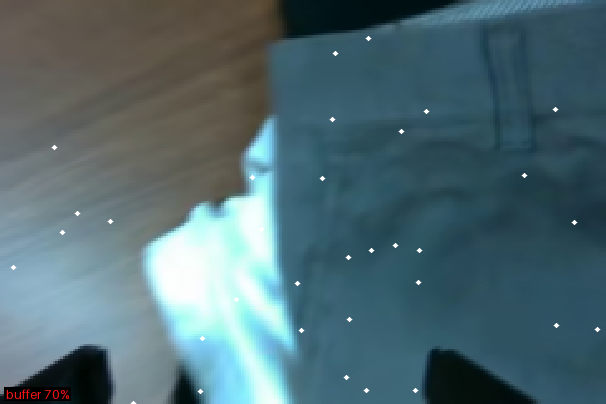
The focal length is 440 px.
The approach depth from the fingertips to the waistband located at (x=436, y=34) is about 114mm.
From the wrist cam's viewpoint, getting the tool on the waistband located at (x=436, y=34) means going up.
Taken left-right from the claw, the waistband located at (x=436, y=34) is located 65mm to the right.
